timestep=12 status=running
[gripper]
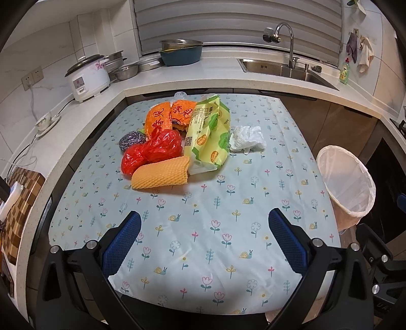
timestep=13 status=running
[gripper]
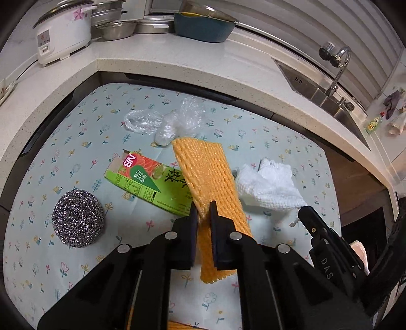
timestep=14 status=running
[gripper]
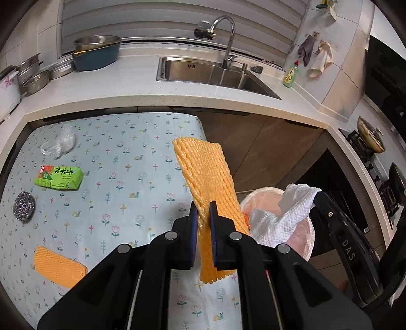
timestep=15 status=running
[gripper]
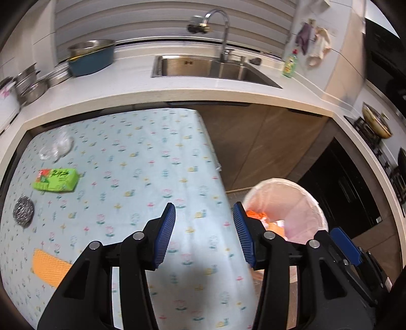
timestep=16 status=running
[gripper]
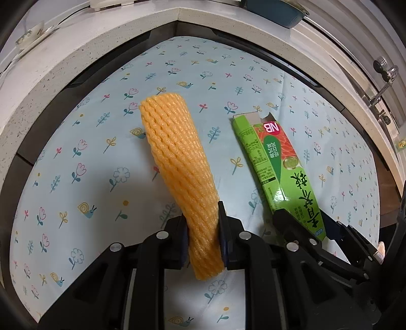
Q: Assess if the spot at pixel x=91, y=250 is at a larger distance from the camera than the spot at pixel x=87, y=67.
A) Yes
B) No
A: B) No
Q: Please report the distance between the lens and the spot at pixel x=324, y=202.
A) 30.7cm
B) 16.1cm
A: B) 16.1cm
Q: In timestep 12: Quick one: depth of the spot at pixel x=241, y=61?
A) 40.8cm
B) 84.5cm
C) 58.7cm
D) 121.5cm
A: B) 84.5cm
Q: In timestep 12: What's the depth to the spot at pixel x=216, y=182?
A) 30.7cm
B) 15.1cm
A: A) 30.7cm
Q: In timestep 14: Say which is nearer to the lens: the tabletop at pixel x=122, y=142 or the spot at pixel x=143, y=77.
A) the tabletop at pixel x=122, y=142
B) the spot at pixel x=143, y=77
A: A) the tabletop at pixel x=122, y=142
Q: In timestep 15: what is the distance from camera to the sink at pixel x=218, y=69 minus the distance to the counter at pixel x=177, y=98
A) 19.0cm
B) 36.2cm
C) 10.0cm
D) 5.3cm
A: B) 36.2cm
